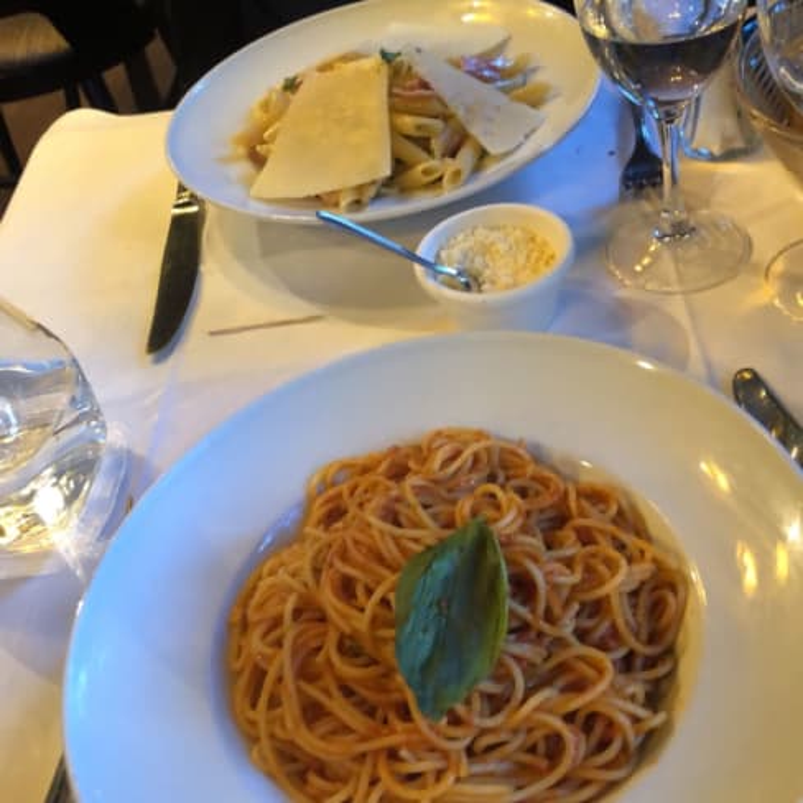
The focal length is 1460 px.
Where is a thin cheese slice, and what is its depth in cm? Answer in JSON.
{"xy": [331, 134], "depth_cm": 89.6}
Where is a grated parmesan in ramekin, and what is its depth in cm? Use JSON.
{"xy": [499, 255], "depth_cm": 78.3}
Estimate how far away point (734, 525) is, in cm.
64.2
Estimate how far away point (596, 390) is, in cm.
70.5
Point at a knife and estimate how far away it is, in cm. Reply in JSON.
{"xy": [176, 269], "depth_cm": 88.5}
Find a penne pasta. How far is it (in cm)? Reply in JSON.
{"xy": [410, 122], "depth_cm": 89.4}
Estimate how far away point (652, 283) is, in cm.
78.8
